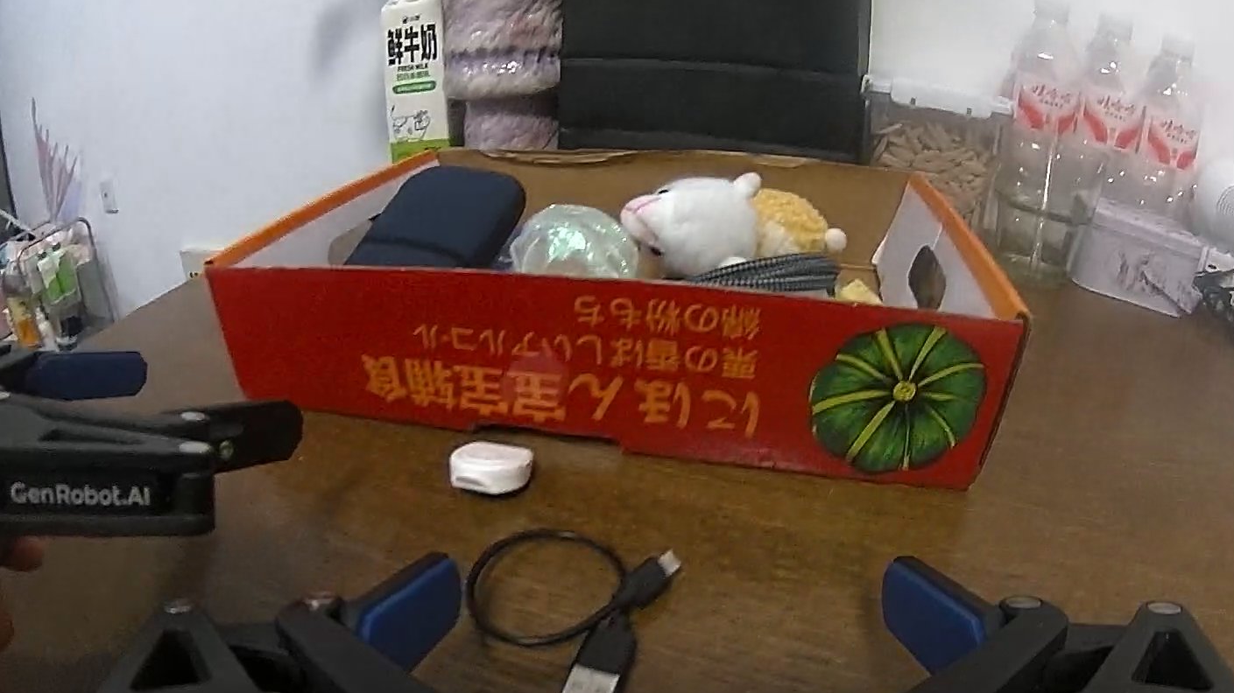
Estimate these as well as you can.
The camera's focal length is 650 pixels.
I want to know how far the snack jar located at (932, 143) is from the white plush toy located at (700, 221). Measure in centimeters. Format: JSON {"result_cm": 26.8}
I want to know how far the red cardboard box located at (603, 379) is from the navy case located at (446, 226). Measure in centimeters. Format: JSON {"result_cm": 13.4}
What's the overall length of the small white case located at (490, 468)? Measure in centimeters. Format: JSON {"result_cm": 3.0}
Between the white plush toy located at (700, 221) and the snack jar located at (932, 143), what's closest to the camera? Format: JSON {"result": "white plush toy"}
